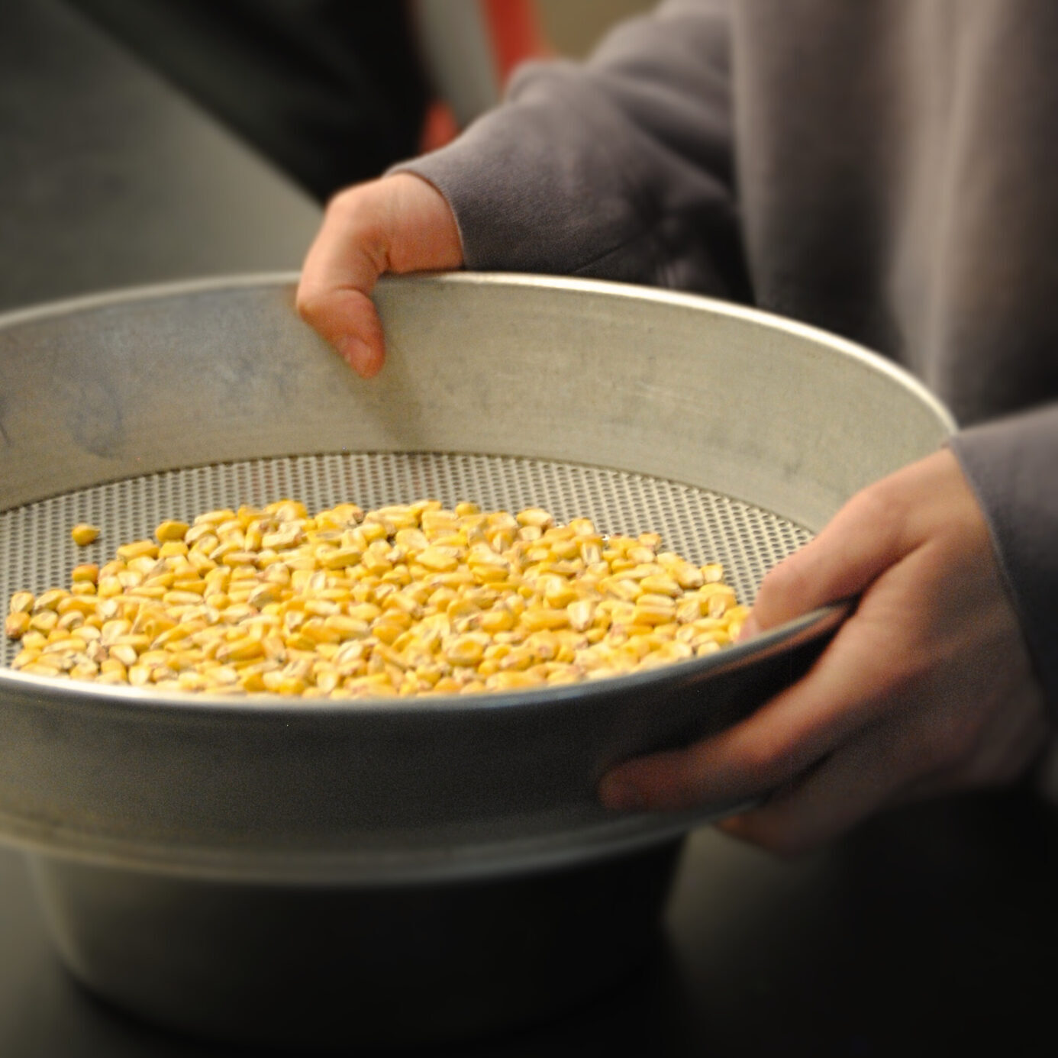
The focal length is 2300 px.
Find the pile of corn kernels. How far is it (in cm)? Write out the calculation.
Location: (372, 604)
Endpoints: (10, 610), (733, 600)
Apparent size = √((733 - 10)² + (610 - 600)²) = 723 px
Actual size ≈ 21.0 cm
Distance from the camera = focal length · actual size / apparent size = 2300 · 21.0 / 723 = 66.8 cm
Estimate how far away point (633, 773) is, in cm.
52.2
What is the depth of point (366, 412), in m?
0.742
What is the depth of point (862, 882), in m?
0.664
